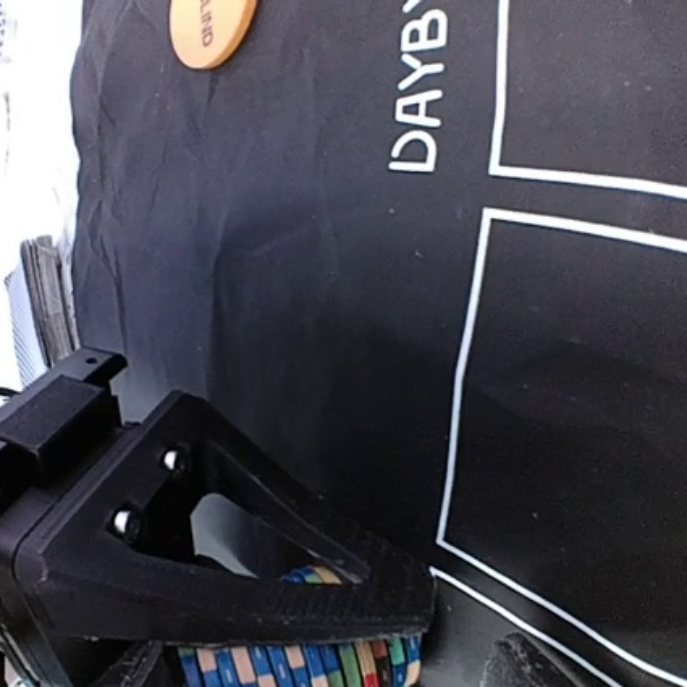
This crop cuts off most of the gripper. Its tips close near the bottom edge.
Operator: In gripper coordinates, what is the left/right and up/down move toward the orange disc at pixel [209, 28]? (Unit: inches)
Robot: left 1.4 in, up 4.9 in
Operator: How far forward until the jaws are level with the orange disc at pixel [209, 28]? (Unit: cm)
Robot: roughly 11.2 cm
